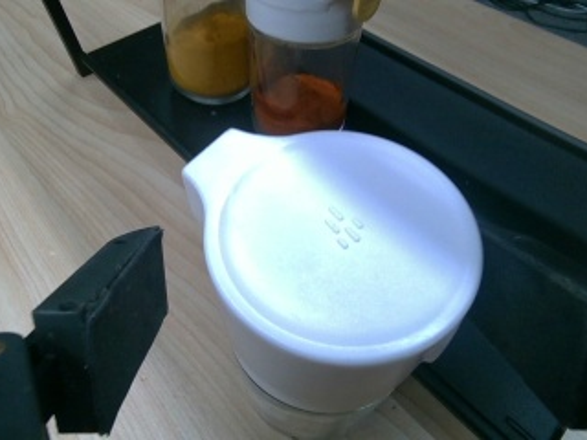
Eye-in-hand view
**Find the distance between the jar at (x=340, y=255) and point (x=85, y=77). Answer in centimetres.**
32.8 cm.

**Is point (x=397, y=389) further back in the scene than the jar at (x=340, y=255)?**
Yes.

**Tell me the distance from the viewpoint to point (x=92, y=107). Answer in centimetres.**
30.1 cm.

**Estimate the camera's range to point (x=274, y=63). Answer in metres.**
0.202 m.

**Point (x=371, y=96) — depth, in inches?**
11.6 in.

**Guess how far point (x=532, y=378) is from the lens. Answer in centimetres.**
7.8 cm.

